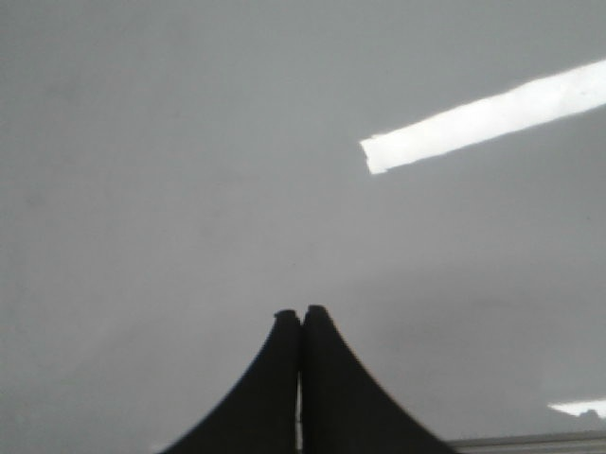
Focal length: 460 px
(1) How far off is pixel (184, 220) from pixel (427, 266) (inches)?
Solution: 6.1
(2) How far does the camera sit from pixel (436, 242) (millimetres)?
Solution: 226
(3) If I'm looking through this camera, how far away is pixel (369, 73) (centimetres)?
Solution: 26.3
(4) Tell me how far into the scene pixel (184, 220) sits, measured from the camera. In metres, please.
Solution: 0.295
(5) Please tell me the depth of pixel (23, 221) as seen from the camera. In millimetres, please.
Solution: 363
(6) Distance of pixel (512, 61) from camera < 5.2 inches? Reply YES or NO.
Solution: NO
